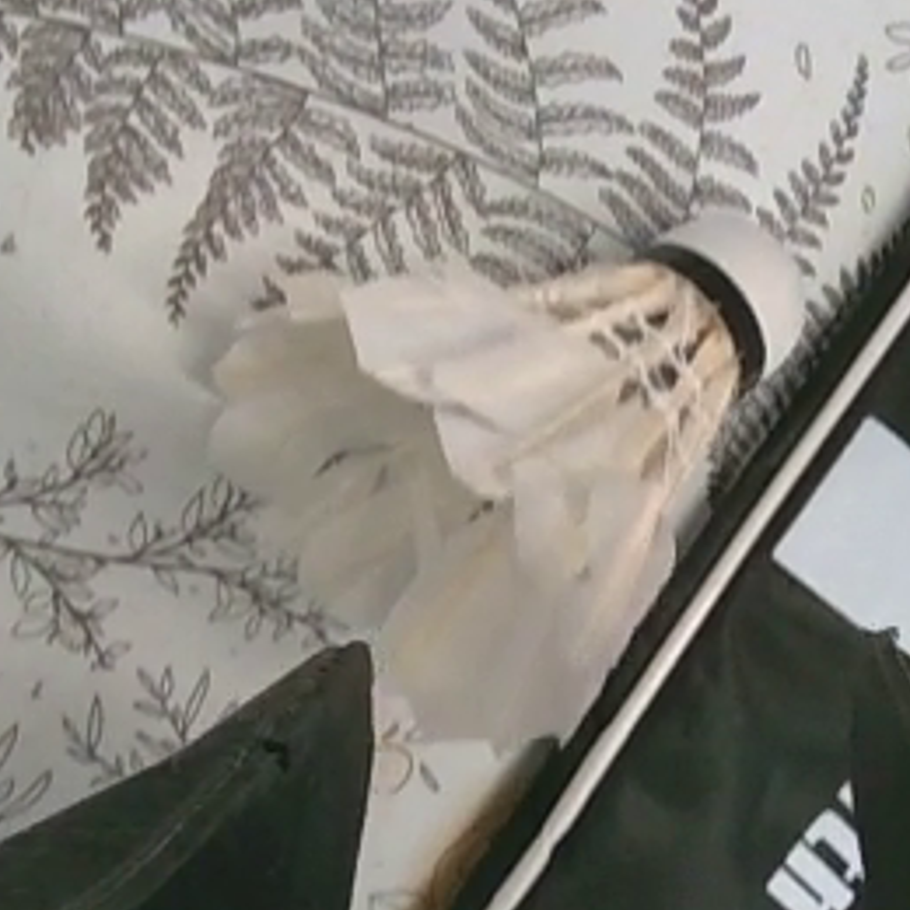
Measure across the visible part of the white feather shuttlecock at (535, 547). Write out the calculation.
Actual span ≈ 5.3 cm
Endpoints: (492, 286), (566, 728)
Apparent span = √((566 - 492)² + (728 - 286)²) = 448 px
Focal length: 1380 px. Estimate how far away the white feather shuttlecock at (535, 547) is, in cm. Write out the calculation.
Distance from the camera = focal length · actual span / apparent span = 1380 · 5.3 / 448 = 16.3 cm
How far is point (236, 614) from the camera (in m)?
0.20
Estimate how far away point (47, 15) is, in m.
0.17
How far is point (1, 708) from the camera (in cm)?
18.6
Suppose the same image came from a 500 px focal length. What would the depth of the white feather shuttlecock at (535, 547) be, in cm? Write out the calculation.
Distance from the camera = focal length · actual span / apparent span = 500 · 5.3 / 448 = 5.9 cm
